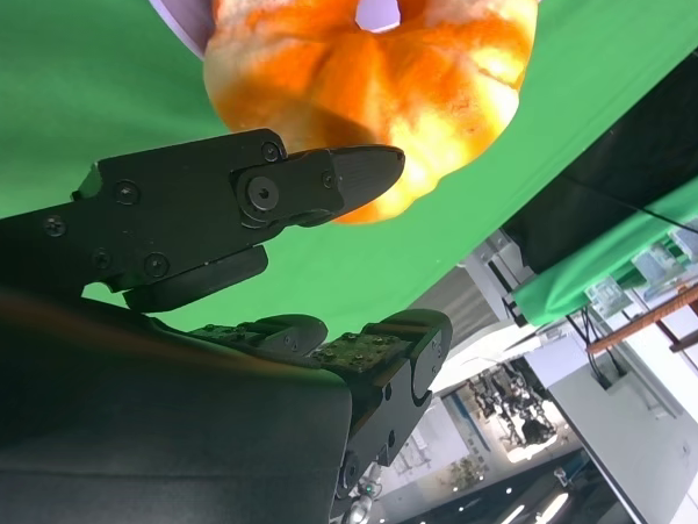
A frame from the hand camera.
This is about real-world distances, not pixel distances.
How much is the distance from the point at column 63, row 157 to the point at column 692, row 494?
2.232 metres.

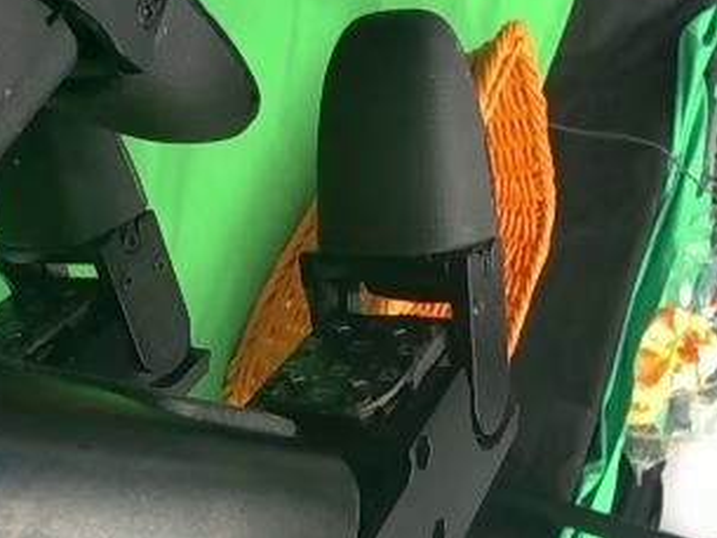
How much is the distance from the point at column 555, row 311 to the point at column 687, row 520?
1.140 metres.

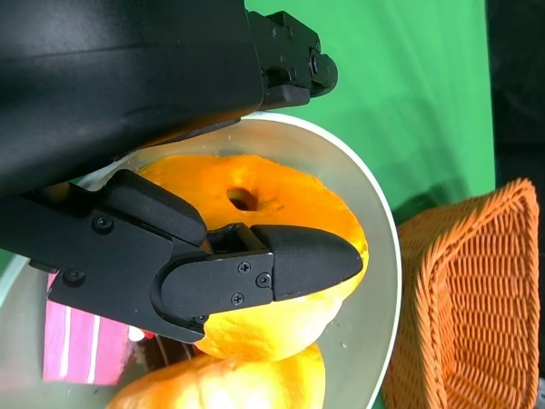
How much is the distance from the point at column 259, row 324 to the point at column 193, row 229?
0.059 metres.

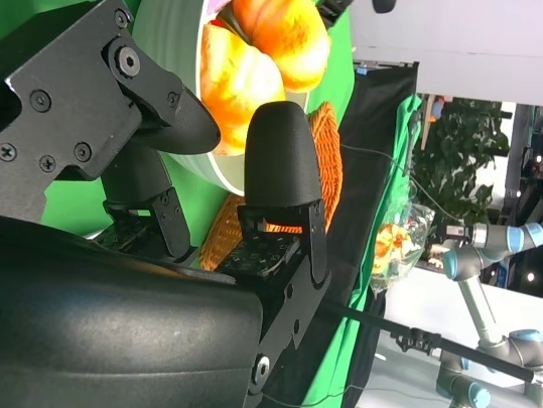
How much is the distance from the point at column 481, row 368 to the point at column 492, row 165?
3.358 metres.

